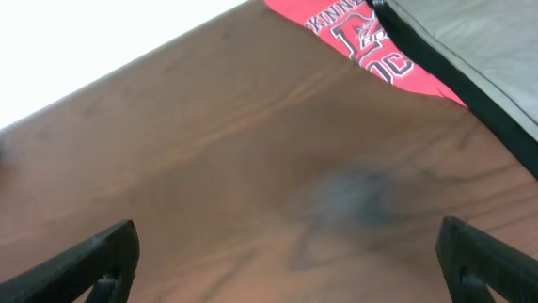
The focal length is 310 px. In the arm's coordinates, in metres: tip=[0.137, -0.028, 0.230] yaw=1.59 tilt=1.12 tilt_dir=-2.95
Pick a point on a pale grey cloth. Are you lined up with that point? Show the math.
Pale grey cloth: at (498, 14)
Where the gripper would land if lowered straight down: below the picture
Error right in the picture ≈ 0.217 m
Error up in the picture ≈ 0.335 m
Picture right, in the arm's axes = (cos(yaw), sin(yaw)) = (cos(1.59), sin(1.59)) = (-0.019, 1.000)
Picture up, in the arm's axes = (-sin(yaw), cos(yaw)) = (-1.000, -0.019)
Move = error right · picture right + error up · picture up = 0.217 · (-0.019, 1.000) + 0.335 · (-1.000, -0.019) = (-0.339, 0.211) m
Target = tip + move = (0.137, -0.028) + (-0.339, 0.211) = (-0.202, 0.183) m
Distance to move = √((-0.339)² + 0.211²) = 0.399 m
Lined up (within 0.02 m)? 0.399 ≥ 0.02, so no
